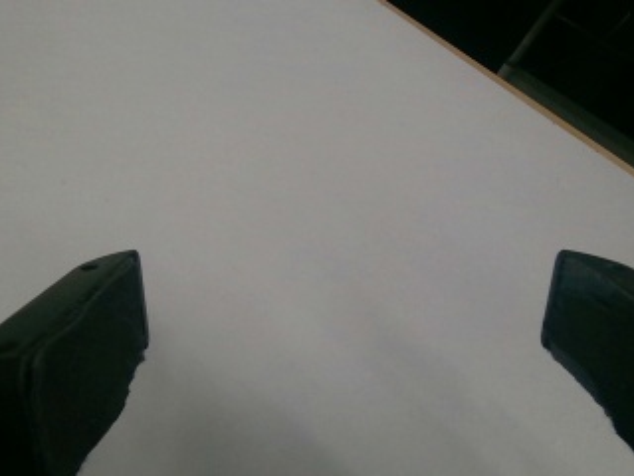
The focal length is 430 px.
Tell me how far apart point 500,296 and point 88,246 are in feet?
0.571

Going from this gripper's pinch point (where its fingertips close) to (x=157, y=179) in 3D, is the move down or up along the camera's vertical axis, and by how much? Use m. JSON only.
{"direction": "up", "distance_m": 0.030}

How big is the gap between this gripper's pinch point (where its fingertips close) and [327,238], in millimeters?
71

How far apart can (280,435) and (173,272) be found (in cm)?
6.2

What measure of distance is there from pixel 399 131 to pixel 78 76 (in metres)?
0.178

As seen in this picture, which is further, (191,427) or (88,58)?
(88,58)

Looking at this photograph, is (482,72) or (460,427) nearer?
(460,427)

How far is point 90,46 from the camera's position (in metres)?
0.210

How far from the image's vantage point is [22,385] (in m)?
0.055

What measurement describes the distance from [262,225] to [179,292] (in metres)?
0.047

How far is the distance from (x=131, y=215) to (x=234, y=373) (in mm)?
68

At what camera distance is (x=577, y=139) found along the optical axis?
386 mm

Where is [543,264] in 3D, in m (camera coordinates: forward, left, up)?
(0.233, -0.122, -0.014)

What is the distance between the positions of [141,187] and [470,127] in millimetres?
239

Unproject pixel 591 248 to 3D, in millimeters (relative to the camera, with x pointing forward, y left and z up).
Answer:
(263, -166, -7)

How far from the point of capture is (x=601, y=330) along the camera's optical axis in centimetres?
7.9

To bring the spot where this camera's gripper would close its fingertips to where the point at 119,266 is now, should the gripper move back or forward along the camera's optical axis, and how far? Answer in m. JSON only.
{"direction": "back", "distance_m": 0.032}

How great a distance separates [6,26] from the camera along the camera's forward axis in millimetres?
196

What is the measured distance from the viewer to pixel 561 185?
1.009 ft

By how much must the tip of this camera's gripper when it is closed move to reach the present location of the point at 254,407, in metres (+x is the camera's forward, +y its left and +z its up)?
(0.013, 0.025, -0.043)

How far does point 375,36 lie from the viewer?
1.192 feet

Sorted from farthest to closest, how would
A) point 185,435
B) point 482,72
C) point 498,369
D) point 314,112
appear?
point 482,72 → point 314,112 → point 498,369 → point 185,435

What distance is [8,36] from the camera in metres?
0.192

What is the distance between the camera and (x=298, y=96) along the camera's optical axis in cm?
25.2

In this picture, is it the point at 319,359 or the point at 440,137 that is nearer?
the point at 319,359

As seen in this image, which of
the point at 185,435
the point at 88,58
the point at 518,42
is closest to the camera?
the point at 185,435

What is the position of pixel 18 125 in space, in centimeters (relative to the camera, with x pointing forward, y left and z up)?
(16.0, 11.3, 4.3)
